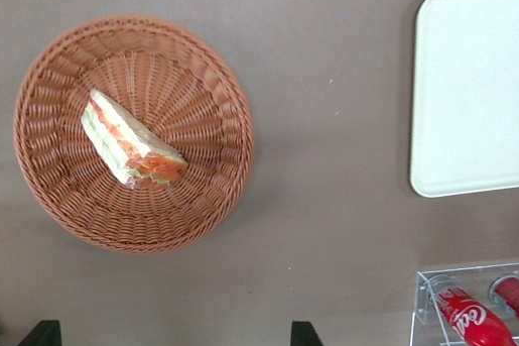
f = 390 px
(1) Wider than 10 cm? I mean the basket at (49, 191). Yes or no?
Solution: Yes
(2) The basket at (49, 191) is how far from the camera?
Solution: 50.7 cm
